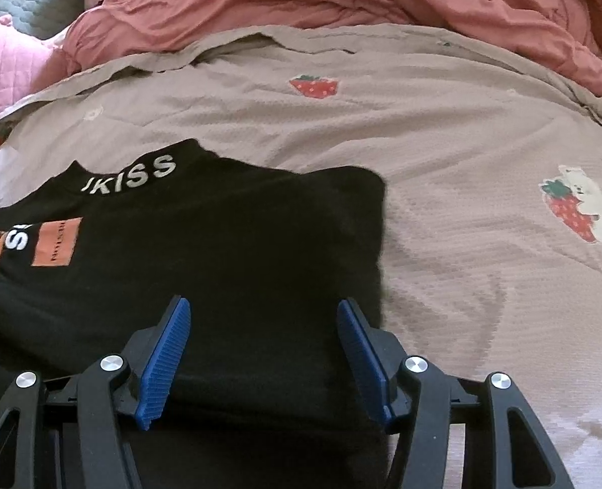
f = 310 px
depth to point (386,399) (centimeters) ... 7.2
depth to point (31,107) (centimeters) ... 33.5
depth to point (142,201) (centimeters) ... 20.8
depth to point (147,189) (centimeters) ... 21.5
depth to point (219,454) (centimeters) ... 10.8
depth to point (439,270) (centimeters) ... 17.3
